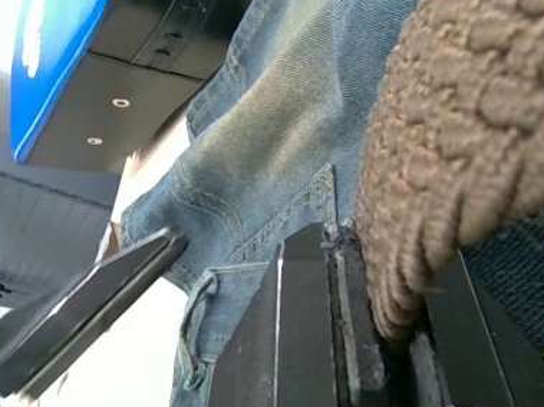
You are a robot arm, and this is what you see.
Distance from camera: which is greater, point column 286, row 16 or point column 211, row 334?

point column 286, row 16

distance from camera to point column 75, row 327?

about 16.0 centimetres

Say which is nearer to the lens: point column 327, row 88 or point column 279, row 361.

point column 279, row 361

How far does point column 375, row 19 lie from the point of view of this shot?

about 18.5 centimetres

